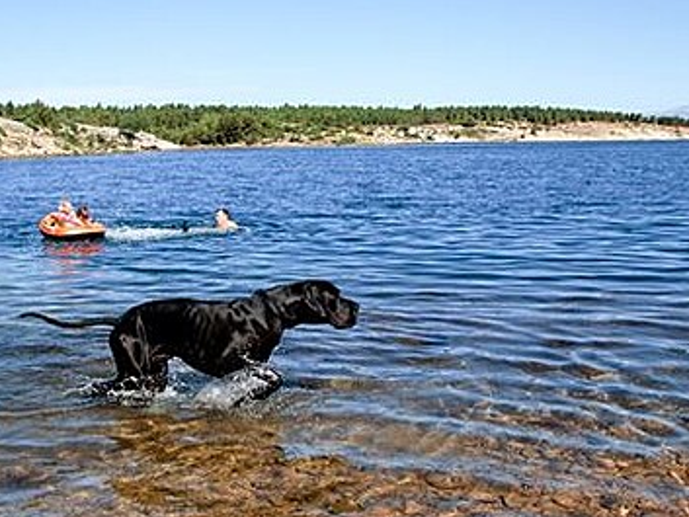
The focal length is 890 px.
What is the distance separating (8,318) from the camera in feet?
43.8

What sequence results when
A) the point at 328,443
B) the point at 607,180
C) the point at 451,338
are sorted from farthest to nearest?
the point at 607,180 → the point at 451,338 → the point at 328,443

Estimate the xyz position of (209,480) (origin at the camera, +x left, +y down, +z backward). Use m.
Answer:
(1.02, 1.70, -6.66)

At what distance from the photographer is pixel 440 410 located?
8.33 meters

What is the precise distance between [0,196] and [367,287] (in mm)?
37820

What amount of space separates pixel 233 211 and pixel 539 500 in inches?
1227

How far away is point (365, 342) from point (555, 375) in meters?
2.68

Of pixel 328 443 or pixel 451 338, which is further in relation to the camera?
pixel 451 338

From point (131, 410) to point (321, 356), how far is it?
2900mm

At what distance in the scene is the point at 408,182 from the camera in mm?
56004

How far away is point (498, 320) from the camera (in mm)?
12605

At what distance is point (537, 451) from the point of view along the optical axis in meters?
7.20

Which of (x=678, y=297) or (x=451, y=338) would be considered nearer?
(x=451, y=338)

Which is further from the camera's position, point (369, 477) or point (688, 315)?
point (688, 315)

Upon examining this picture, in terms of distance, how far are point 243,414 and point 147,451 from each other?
124cm

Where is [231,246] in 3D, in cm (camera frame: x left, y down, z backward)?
(306, -32, -2401)

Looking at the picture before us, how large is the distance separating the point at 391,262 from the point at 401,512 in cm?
1402

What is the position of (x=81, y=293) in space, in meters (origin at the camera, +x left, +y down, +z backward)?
(4.93, 0.65, -16.34)

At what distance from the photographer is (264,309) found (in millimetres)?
8623

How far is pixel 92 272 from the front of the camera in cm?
1948

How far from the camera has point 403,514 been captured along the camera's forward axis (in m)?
5.99

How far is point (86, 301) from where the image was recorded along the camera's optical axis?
607 inches

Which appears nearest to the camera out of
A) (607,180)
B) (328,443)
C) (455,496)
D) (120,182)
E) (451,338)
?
(455,496)
